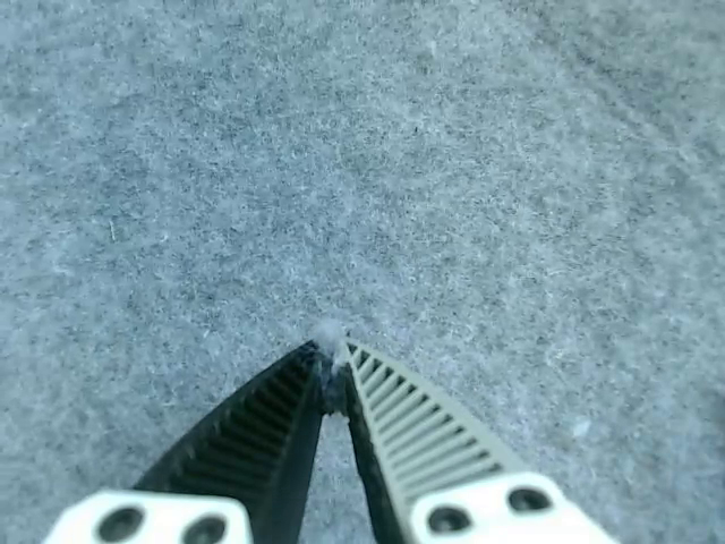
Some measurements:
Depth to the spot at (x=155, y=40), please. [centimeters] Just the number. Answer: 17.9
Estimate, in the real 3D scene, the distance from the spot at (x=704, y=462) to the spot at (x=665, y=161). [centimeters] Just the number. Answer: 9.7
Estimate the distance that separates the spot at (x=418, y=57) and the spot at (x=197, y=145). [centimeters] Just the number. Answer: 8.1
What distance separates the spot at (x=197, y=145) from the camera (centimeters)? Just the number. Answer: 17.6
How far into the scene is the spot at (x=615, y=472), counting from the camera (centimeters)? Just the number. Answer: 16.1
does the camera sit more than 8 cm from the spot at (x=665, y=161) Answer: yep
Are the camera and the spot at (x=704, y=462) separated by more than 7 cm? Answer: yep
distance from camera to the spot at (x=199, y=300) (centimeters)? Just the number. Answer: 17.1
